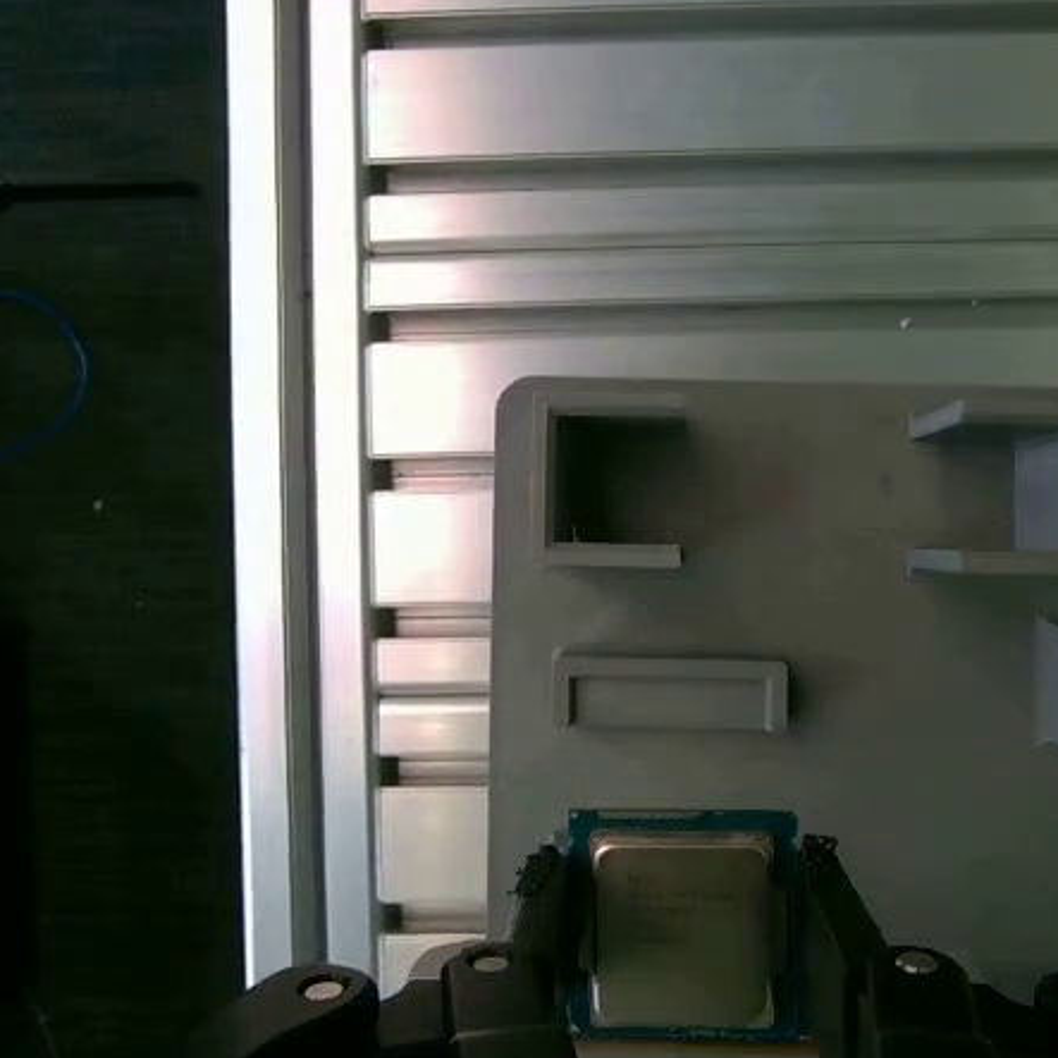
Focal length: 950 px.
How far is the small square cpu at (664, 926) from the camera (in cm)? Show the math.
Actual size ≈ 3.2 cm
Edge pixels: (588, 926), (789, 926)
Size in the image = 789 - 588 = 201 px
Distance = focal length * actual size / size in the image = 950 * 3.2 / 201 = 15.1 cm
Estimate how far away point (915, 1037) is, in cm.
9.5
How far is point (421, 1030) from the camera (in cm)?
10.2
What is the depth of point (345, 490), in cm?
25.5
